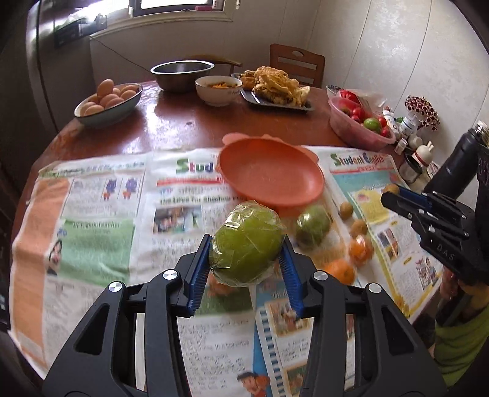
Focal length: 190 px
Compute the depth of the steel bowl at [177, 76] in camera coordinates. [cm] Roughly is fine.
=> Depth: 39 cm.
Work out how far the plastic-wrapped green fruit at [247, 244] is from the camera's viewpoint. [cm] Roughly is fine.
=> Depth: 10 cm.
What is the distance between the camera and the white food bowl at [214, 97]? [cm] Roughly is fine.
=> The depth is 38 cm.
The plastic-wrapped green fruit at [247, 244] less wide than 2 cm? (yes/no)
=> No.
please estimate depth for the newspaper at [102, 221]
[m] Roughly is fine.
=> 0.19 m or so.
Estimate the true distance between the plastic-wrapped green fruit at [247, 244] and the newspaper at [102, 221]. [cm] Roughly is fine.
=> Roughly 21 cm in a straight line.
